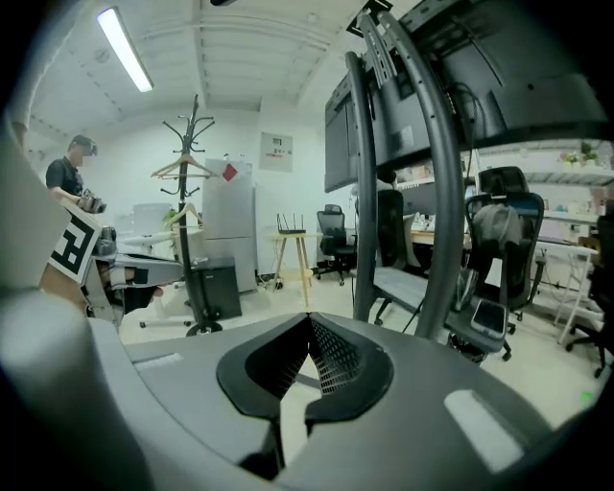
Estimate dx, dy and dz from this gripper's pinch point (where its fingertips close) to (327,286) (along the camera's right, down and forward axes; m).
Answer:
(0.250, 0.506, 1.722)

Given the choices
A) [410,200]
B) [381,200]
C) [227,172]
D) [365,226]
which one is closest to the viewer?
[365,226]

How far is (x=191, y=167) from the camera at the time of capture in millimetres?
1537

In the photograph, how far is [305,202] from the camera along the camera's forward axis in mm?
2090

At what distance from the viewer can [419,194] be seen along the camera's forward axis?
4.878 ft

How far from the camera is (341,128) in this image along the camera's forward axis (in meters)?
0.618

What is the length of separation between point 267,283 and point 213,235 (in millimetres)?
933

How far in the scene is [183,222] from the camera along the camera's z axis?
0.712 metres

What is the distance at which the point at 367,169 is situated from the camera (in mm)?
337

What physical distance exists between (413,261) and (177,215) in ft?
5.042

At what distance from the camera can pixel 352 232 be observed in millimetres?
2264

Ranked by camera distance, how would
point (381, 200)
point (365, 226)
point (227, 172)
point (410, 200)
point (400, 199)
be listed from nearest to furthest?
1. point (365, 226)
2. point (400, 199)
3. point (381, 200)
4. point (227, 172)
5. point (410, 200)

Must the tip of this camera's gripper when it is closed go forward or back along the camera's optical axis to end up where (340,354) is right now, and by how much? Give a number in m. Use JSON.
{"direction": "back", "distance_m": 0.035}

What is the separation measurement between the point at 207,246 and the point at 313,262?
1.533 meters

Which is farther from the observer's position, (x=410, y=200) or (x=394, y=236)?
(x=410, y=200)

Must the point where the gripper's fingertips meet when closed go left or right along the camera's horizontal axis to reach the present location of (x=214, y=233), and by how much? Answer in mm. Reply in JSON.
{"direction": "left", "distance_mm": 947}

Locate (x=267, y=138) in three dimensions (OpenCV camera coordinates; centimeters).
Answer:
(-59.2, -148.6, 174.2)

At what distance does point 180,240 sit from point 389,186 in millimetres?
1461

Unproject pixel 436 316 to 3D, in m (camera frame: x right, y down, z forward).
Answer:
(0.211, 0.123, 0.179)

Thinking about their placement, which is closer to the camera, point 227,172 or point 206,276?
point 206,276

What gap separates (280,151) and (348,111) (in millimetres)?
1587

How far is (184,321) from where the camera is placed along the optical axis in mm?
948

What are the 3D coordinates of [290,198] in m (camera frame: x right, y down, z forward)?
(-0.265, -0.643, 1.980)

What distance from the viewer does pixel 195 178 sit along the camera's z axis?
5.167 feet

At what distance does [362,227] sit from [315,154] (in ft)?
7.123

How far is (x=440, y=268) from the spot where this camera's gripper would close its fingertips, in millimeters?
226

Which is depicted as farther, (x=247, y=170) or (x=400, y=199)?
(x=247, y=170)
